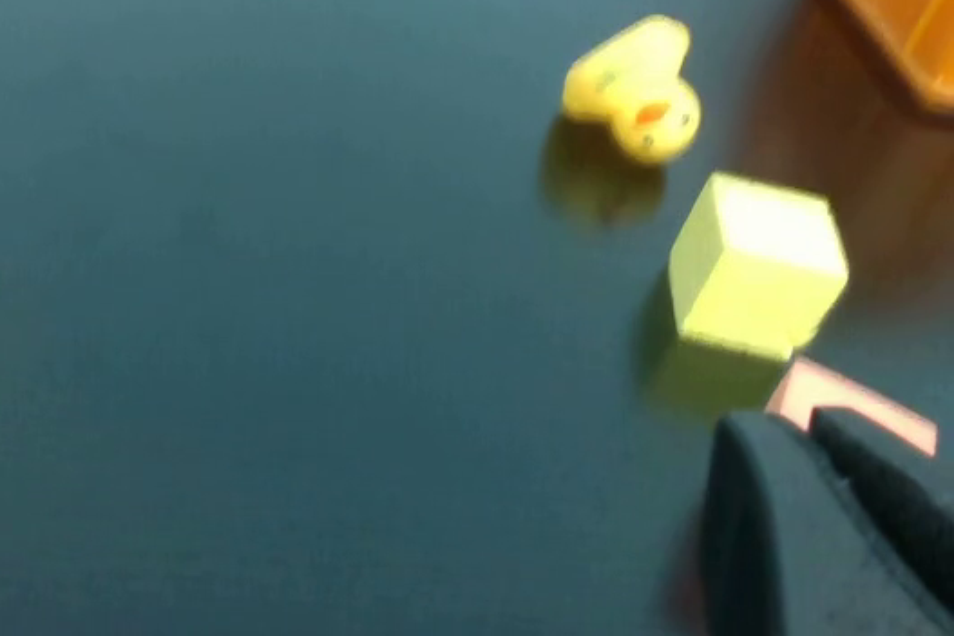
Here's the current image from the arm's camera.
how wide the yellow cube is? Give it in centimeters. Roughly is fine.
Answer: 5 cm.
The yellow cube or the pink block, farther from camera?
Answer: The yellow cube.
